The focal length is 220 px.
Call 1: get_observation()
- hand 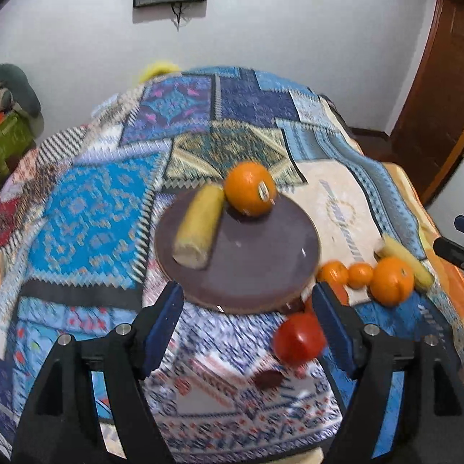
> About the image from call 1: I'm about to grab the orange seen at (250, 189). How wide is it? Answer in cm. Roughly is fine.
Roughly 7 cm.
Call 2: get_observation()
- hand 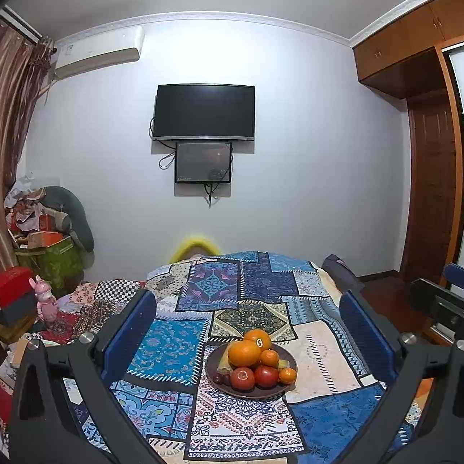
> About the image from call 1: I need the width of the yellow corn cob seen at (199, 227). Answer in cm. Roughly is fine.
Roughly 4 cm.
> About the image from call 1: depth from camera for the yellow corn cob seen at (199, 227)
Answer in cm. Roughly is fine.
Roughly 23 cm.
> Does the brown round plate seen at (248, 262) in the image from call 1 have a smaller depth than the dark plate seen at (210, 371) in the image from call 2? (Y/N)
Y.
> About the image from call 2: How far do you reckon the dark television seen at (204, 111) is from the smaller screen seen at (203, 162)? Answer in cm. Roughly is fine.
Roughly 38 cm.
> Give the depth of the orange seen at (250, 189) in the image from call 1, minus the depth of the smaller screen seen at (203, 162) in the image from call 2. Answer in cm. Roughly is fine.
-121 cm.
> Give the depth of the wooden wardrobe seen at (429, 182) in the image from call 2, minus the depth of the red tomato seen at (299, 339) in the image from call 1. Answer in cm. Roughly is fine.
148 cm.
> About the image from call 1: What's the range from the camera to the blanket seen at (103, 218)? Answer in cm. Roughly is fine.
Roughly 26 cm.
